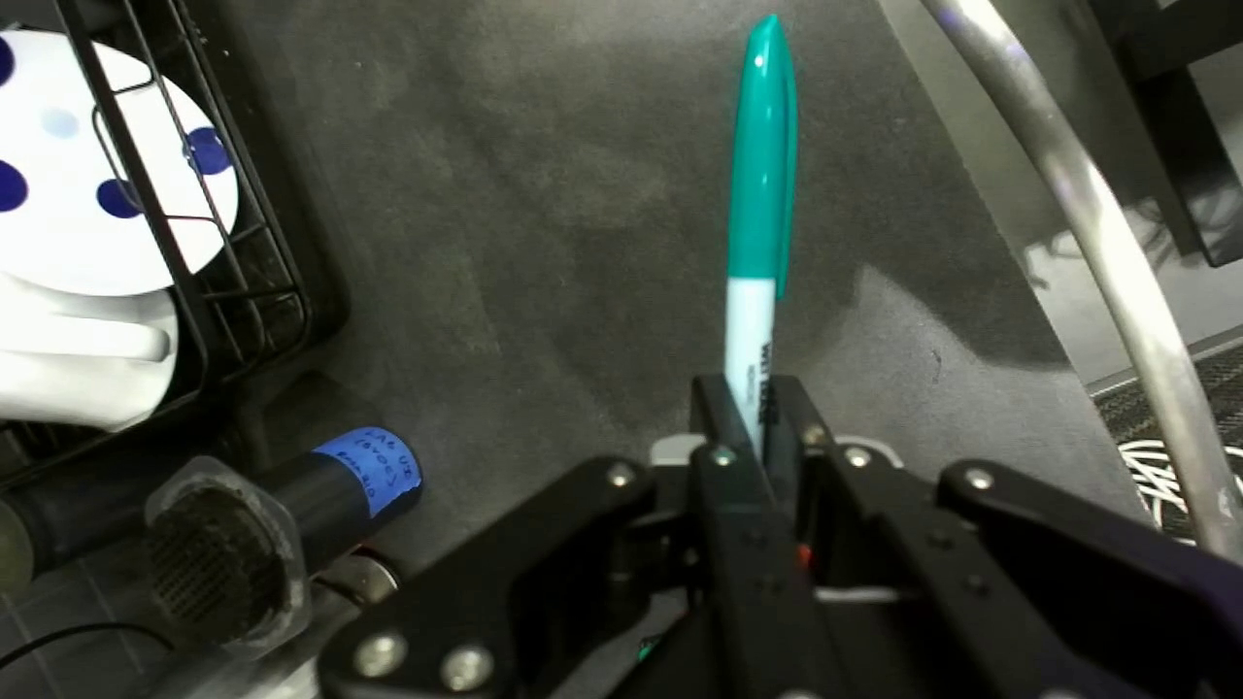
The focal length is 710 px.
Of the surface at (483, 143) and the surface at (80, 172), the surface at (483, 143) is lower.
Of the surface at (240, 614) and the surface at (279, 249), the surface at (279, 249) is lower.
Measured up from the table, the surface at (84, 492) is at 4 in.
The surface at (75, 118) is 3 in above the table.
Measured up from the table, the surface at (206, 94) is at 2 in.
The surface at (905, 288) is 0 in above the table.
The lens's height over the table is 14 in.
